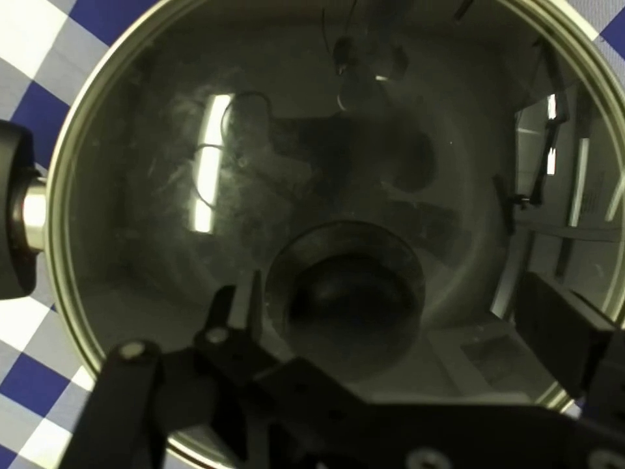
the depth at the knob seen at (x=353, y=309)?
15.6 centimetres.
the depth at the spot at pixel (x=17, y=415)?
35.9 centimetres.
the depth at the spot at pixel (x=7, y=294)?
21.3 centimetres.
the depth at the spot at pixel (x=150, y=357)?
10.5 centimetres.
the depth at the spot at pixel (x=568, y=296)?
14.1 centimetres.
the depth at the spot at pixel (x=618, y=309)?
20.5 centimetres.
